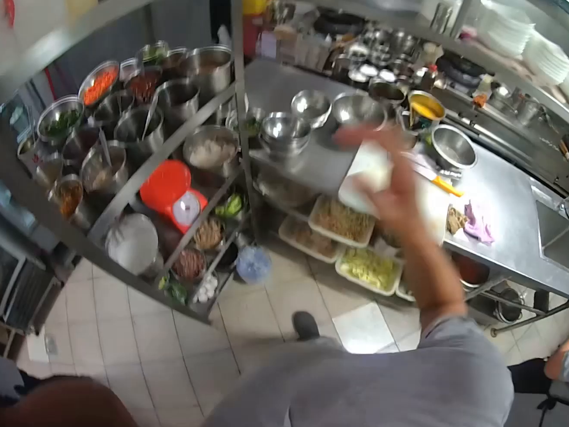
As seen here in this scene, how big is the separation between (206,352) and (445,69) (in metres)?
2.491

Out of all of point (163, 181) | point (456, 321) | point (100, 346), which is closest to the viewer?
point (456, 321)

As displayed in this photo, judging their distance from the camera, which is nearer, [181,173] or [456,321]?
[456,321]

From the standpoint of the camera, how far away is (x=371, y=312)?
1.478m

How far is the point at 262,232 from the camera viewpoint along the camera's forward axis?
5.402 ft

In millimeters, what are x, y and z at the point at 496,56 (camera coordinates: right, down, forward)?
(538, -392, 425)

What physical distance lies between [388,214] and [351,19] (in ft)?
7.100

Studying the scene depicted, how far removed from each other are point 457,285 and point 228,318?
1.348 metres

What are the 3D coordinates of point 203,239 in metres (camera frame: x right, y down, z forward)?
(-0.345, 0.114, 1.097)

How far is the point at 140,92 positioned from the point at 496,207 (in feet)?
4.268

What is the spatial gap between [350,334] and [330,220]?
796 mm

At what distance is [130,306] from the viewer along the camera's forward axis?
57.18 inches

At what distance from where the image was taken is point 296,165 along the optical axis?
3.235 feet

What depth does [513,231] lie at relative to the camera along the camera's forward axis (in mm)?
805

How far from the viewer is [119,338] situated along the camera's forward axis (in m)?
1.320

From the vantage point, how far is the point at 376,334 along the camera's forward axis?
1410 millimetres

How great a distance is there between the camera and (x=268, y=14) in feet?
6.225

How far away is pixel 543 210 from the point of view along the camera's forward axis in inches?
37.02

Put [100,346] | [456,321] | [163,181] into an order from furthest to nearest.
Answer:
[100,346] → [163,181] → [456,321]

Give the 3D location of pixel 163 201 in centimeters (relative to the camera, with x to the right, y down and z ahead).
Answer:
(-36.5, -2.8, 74.1)

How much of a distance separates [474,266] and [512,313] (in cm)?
66.6

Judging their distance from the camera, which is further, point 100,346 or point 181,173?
point 100,346

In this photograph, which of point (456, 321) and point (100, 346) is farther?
point (100, 346)
